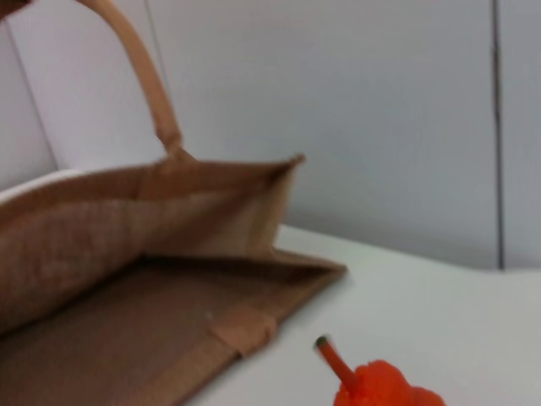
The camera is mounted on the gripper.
viewer distance to point (494, 155) (centimetres) = 36.9
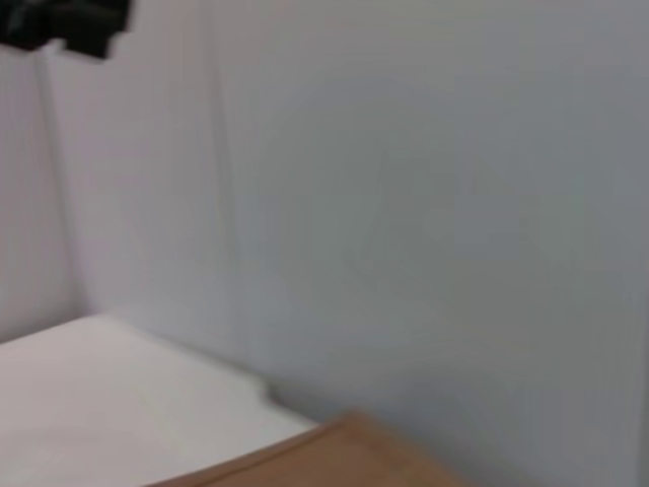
viewer distance to point (267, 37) (centimetres) = 50.6
